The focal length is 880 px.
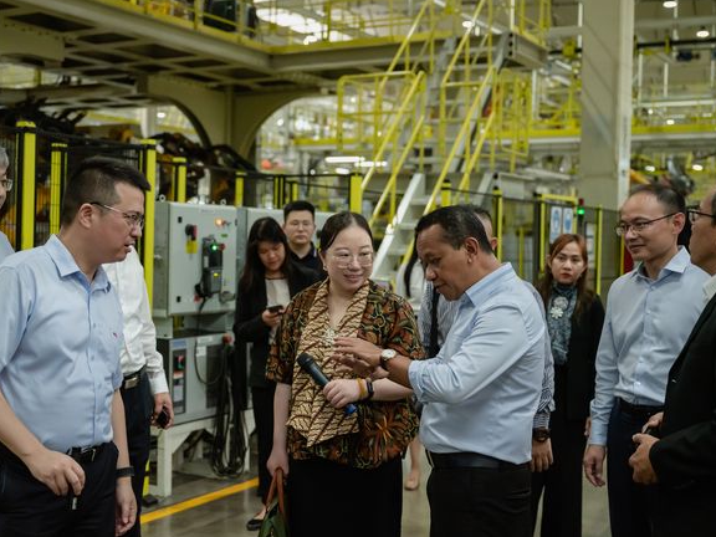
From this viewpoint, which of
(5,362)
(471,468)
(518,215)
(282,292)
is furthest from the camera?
(518,215)

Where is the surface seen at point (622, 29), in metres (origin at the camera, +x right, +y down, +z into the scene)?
(3.53, -3.21, 11.94)

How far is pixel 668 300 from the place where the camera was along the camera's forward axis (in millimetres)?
3724

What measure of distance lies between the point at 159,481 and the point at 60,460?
12.9 feet

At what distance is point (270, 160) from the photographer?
27.2m

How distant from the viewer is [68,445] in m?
2.52

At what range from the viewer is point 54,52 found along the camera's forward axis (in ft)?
37.2

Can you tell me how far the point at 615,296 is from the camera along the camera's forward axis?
4.02 m

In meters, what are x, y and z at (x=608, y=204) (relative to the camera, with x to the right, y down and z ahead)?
(3.44, -0.88, 12.27)

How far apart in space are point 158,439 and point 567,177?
1341cm

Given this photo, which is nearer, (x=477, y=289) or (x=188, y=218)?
(x=477, y=289)

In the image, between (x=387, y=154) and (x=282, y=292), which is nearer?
(x=282, y=292)

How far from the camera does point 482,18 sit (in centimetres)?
1969

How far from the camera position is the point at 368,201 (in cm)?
1270

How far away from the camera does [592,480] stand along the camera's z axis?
401cm

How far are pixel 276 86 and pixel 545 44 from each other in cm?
458

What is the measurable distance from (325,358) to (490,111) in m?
8.92

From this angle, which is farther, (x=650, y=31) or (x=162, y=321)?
(x=650, y=31)

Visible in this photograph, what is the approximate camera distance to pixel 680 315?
3.69 m

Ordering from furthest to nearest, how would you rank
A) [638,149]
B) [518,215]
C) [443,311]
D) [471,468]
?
[638,149]
[518,215]
[443,311]
[471,468]

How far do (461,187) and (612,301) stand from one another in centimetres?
634

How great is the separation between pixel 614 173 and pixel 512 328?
32.6ft

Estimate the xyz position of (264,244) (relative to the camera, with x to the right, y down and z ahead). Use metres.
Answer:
(-0.61, -0.16, 5.71)
